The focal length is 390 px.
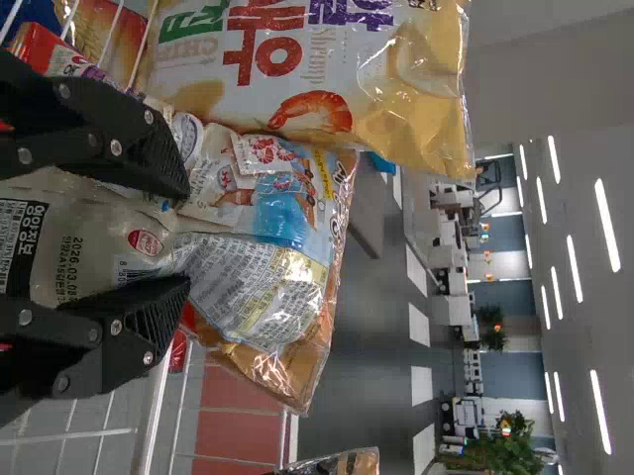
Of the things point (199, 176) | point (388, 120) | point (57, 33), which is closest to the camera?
point (199, 176)

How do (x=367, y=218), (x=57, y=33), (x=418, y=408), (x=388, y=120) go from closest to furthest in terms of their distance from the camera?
(x=388, y=120)
(x=57, y=33)
(x=367, y=218)
(x=418, y=408)

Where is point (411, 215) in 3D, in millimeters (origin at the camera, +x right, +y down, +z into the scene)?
(1365, -304, 5923)

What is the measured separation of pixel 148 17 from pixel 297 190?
0.698ft

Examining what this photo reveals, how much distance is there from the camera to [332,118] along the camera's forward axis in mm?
219

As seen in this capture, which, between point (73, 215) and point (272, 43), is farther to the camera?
point (272, 43)

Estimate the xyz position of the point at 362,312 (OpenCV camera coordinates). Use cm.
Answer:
(39.7, 75.6, 382.3)

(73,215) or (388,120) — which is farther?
(388,120)

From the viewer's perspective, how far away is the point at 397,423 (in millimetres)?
4468

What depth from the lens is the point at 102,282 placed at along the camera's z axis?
157mm

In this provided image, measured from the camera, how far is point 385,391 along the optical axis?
419.6 centimetres

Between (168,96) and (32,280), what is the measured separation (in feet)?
0.46

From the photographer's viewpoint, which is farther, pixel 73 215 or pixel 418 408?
pixel 418 408

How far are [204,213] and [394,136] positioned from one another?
0.11 m

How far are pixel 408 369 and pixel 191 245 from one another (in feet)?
17.66

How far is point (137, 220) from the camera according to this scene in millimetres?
165

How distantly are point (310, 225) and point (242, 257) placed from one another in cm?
4.2

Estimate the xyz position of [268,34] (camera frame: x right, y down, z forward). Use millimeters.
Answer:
(-32, -123, 236)

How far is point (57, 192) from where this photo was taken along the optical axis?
0.16 meters

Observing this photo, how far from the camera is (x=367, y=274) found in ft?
13.31

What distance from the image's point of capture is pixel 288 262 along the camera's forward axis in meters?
0.19

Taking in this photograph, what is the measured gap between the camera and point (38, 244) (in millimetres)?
153

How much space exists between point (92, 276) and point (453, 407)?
290.38 inches
